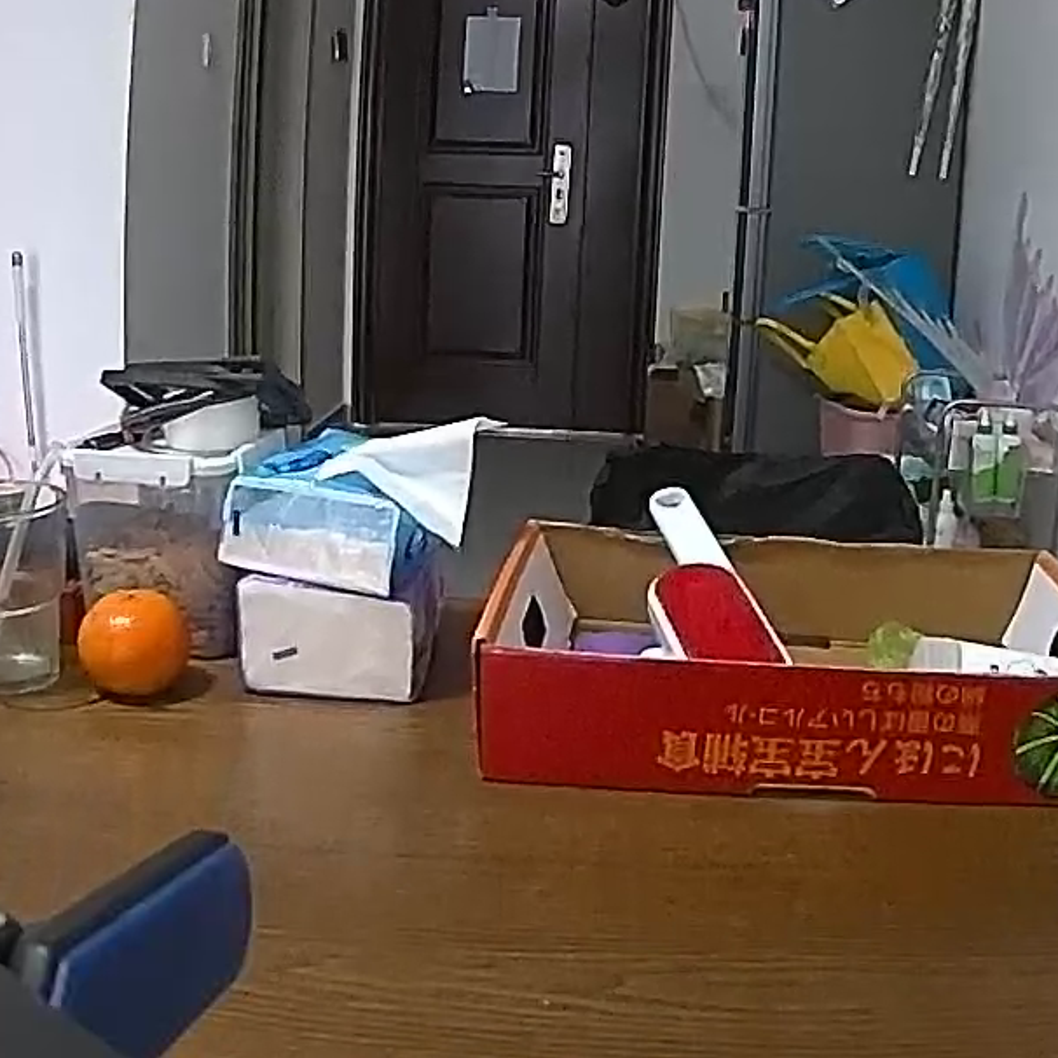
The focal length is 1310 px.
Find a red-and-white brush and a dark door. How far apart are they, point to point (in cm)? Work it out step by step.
Red-and-white brush: pixel (711, 590), depth ≈ 71.5 cm
Dark door: pixel (498, 163), depth ≈ 479.6 cm
Difference across the image ≈ 154.5 cm
Depth difference = 479.6 - 71.5 = 408.1 cm
Distance = √(difference across the image² + depth difference²) = √(154.5² + 408.1²) = 436.4 cm
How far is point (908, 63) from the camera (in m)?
3.124
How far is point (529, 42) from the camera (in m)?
4.695
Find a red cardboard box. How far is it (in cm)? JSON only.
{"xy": [810, 713], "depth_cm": 60.2}
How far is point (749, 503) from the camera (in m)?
1.862
